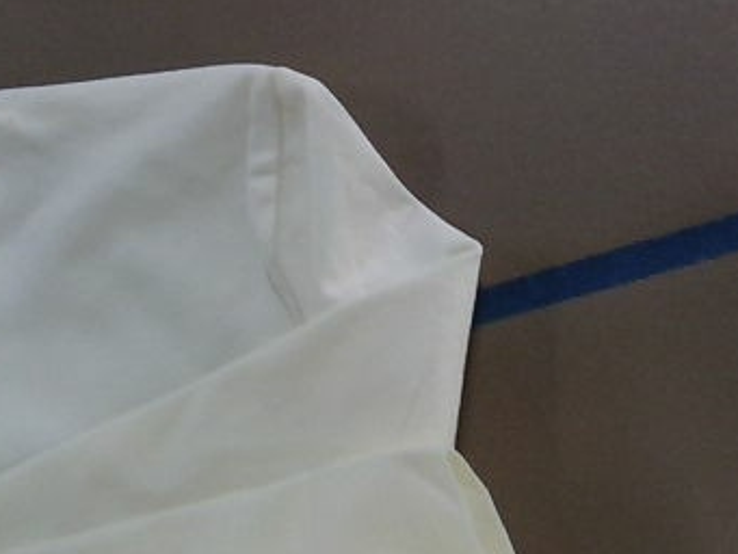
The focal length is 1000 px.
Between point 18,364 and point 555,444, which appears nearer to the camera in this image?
point 555,444

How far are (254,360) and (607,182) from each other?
0.112 metres

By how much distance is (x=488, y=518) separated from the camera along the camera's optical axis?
27.4cm

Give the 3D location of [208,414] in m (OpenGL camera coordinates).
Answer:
(-0.046, -0.039, -0.293)

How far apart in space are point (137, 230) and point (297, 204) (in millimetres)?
53

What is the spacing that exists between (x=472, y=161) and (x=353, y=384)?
0.239ft

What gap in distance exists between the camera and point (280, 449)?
0.286m

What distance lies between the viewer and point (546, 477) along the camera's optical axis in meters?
0.278

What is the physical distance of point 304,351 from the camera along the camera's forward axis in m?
0.285

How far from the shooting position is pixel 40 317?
0.312 metres

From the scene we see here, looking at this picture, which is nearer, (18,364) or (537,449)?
(537,449)

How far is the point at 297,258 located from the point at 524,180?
0.069 meters

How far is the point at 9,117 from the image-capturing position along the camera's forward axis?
321mm

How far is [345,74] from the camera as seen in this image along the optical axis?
301 millimetres

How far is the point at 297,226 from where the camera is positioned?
291mm

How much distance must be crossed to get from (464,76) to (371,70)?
2.8 cm

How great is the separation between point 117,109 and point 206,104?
0.030 meters

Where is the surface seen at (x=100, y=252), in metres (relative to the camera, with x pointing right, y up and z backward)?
(-0.082, 0.008, -0.309)

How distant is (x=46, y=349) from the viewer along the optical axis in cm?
31.0

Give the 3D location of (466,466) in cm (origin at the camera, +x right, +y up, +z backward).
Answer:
(2.7, -5.2, -27.6)
